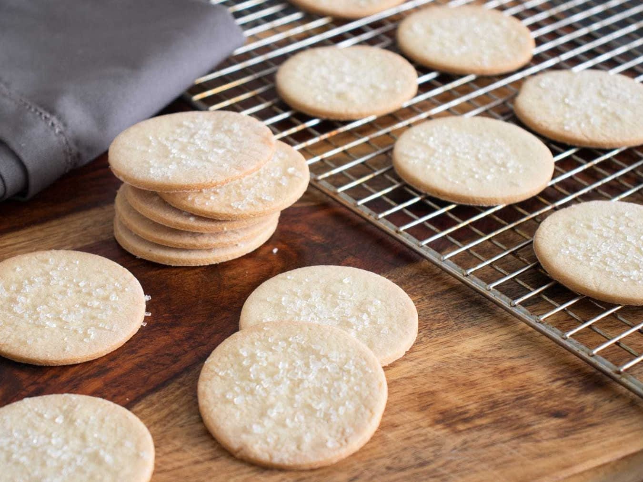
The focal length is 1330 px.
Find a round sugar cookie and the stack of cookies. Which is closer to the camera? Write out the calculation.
Round sugar cookie: pixel (292, 394), depth ~ 45.7 cm
Stack of cookies: pixel (201, 186), depth ~ 50.3 cm
Depths: 45.7 < 50.3
Closer to the camera: round sugar cookie
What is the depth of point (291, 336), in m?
0.475
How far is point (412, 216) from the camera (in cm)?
54.6
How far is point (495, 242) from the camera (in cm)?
53.4
